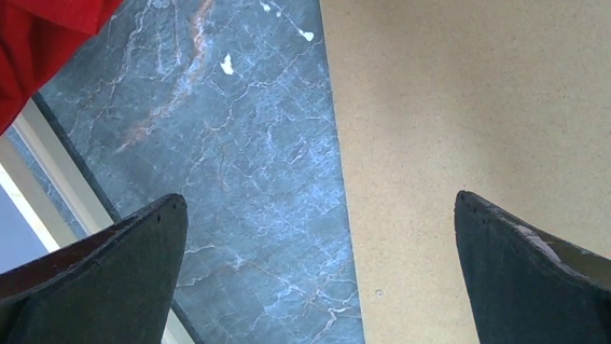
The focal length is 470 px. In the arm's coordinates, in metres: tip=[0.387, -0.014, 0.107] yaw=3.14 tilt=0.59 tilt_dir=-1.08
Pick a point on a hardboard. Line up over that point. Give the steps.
Hardboard: at (550, 11)
Spot straight below the gripper: (376, 114)
Offset right in the image ≈ 0.072 m
Offset up in the image ≈ 0.052 m
Image right, in the arm's axes = (cos(yaw), sin(yaw)) = (cos(3.14), sin(3.14)) = (-1.000, 0.002)
Image up, in the arm's axes = (-sin(yaw), cos(yaw)) = (-0.002, -1.000)
Move = offset right × image right + offset up × image up = 0.072 × (-1.000, 0.002) + 0.052 × (-0.002, -1.000) = (-0.072, -0.052) m
New position = tip + move = (0.387, -0.014) + (-0.072, -0.052) = (0.315, -0.066) m
Length of the move = √((-0.072)² + (-0.052)²) = 0.089 m
Already lined up (within 0.02 m)? 0.089 ≥ 0.02, so no
